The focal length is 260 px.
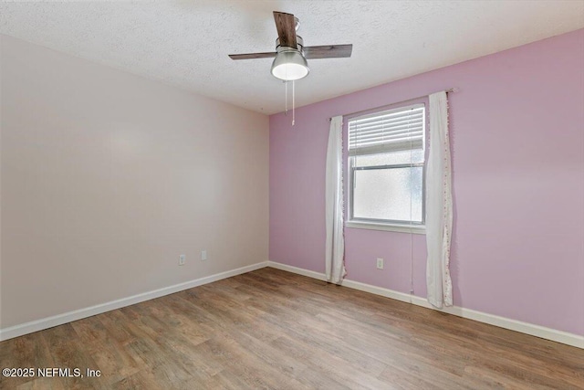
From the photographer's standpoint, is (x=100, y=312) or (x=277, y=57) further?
(x=100, y=312)

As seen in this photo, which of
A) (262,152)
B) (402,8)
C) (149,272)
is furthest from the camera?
(262,152)

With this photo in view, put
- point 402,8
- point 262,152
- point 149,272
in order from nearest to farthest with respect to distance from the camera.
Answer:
point 402,8
point 149,272
point 262,152

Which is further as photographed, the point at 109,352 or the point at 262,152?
the point at 262,152

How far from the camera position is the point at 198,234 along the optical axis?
3686 millimetres

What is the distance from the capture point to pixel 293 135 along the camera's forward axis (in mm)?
4293

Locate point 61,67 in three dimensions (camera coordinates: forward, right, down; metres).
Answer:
(2.57, -2.25, -1.25)

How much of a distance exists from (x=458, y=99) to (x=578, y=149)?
1059mm

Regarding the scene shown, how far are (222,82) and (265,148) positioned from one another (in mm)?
1557

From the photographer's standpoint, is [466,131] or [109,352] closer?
[109,352]

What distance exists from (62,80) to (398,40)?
3217 mm

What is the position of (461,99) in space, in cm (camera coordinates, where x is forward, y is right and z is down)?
(275, 177, -100)

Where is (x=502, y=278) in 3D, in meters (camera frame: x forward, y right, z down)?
(2.53, 2.02, 0.80)

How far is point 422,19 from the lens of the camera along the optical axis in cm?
208

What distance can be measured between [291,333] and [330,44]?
269 cm

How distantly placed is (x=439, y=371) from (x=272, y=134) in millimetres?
3859

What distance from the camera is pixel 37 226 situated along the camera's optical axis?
8.00 ft

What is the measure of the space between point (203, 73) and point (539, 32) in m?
3.20

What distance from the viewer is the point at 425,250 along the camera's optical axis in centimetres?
300

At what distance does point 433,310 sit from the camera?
2863 millimetres

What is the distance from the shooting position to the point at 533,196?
2385mm

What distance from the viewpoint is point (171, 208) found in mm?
3396

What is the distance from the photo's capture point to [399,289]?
3180 mm
